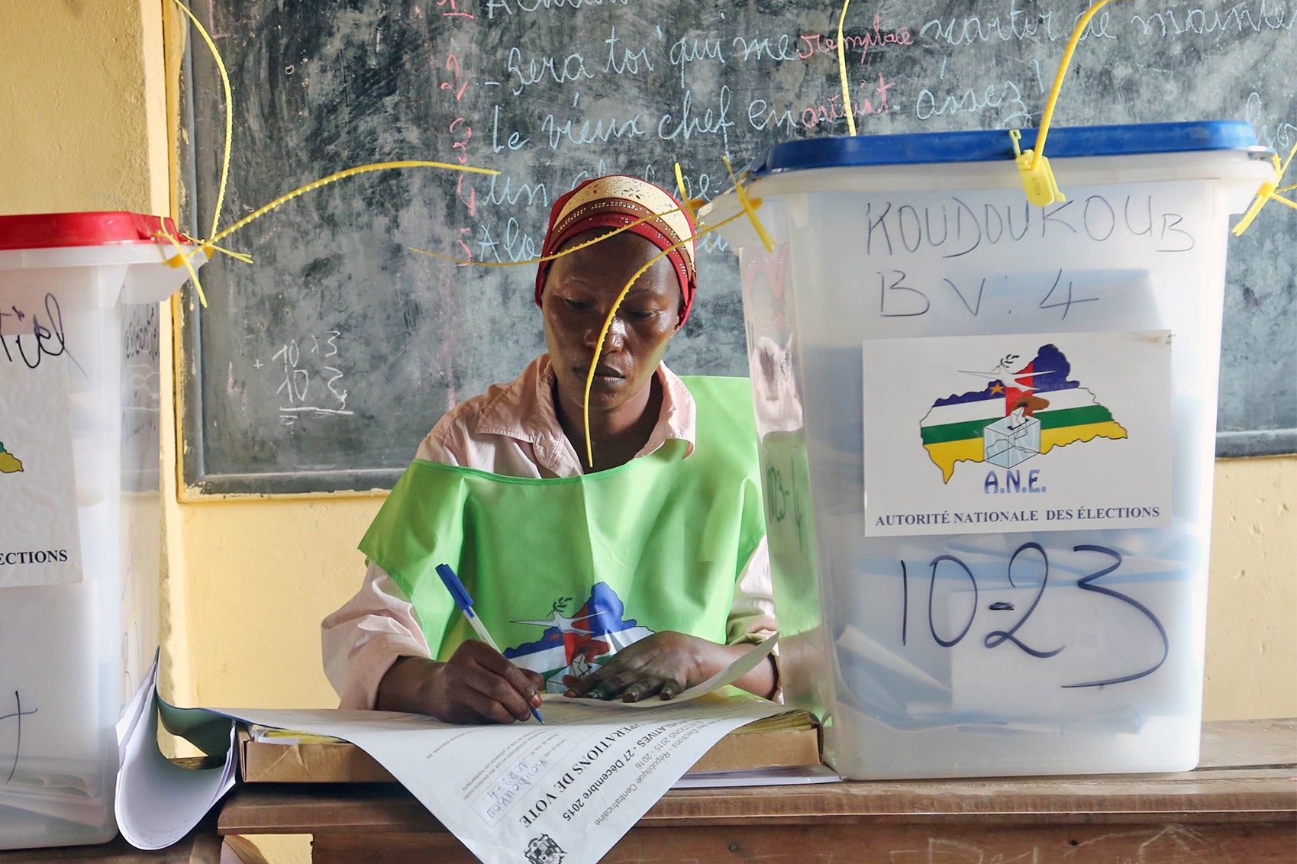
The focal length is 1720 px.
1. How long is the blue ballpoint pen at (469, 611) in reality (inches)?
6.3 inches
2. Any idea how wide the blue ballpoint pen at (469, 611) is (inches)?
0.4 inches
